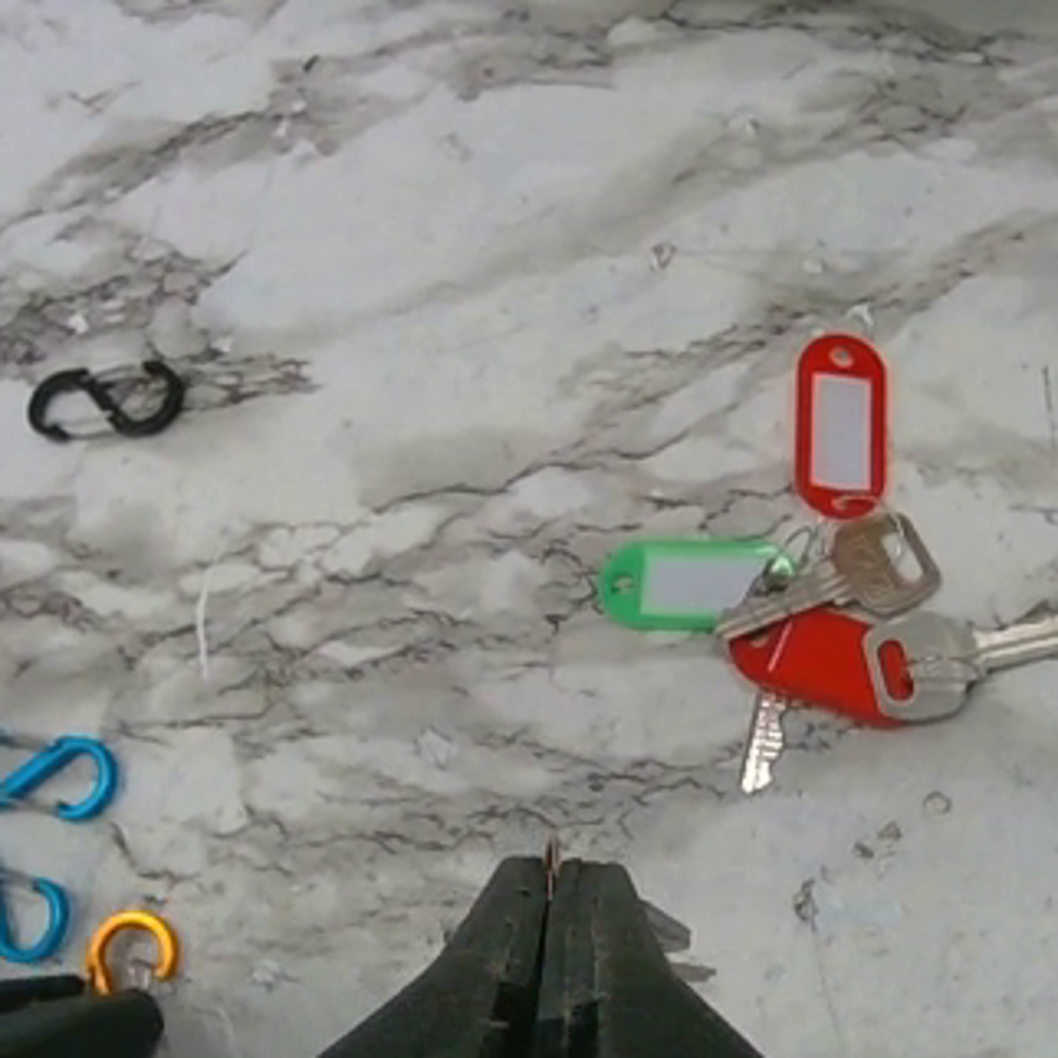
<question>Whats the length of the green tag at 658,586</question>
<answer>38 millimeters</answer>
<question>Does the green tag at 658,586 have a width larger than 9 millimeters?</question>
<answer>yes</answer>
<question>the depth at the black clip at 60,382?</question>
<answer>384 millimeters</answer>
